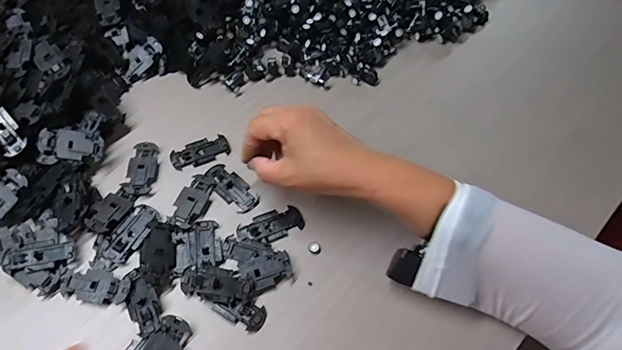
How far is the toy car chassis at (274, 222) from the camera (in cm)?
41.2
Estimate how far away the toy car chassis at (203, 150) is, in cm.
45.7
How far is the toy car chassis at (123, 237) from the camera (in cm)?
40.8
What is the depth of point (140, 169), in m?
0.441
